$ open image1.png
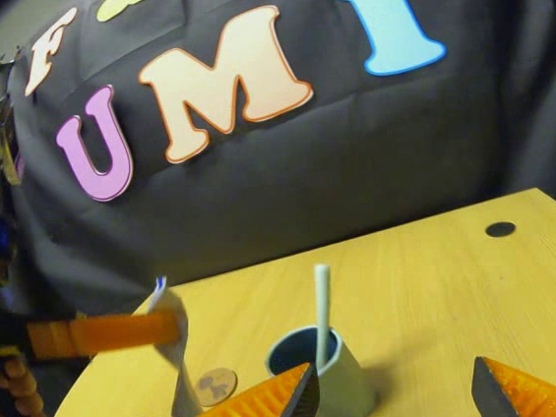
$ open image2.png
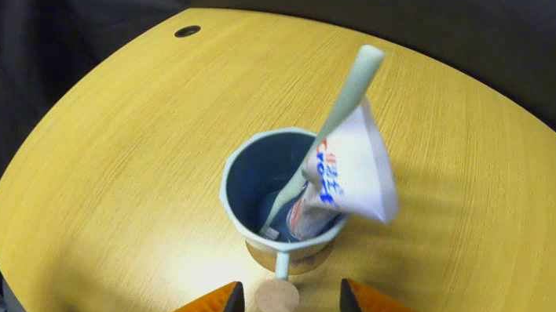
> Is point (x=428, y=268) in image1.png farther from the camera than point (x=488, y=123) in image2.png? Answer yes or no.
yes
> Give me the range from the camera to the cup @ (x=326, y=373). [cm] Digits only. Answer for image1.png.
21.7
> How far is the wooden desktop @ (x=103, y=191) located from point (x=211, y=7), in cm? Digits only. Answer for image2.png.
54.4
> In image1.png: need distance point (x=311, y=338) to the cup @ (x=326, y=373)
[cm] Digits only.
6.6
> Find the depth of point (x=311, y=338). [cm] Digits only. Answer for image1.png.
28.3
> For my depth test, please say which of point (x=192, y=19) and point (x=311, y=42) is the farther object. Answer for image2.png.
point (x=192, y=19)
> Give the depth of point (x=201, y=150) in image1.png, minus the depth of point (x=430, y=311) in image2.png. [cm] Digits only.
57.1
